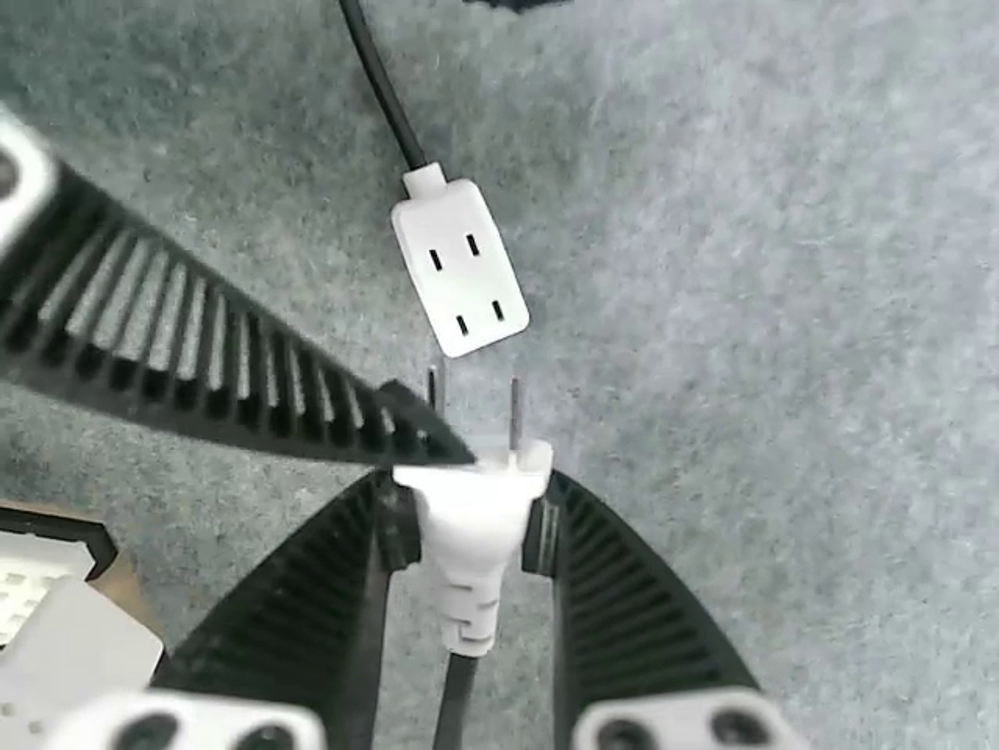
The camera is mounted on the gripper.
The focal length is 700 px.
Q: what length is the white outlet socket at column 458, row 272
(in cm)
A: Maybe 5.7cm.
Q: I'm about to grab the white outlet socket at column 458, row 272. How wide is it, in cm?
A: 3.0cm wide.
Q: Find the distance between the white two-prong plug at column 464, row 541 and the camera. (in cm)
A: The white two-prong plug at column 464, row 541 sits about 11.4cm away.
